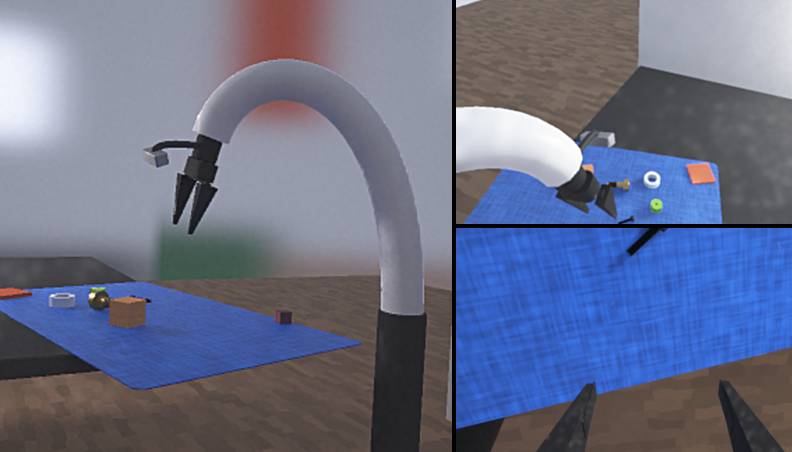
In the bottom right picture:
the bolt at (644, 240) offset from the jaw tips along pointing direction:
156 millimetres
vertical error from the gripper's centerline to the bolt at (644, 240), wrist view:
46 millimetres up
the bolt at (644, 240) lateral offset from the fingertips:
10 millimetres left
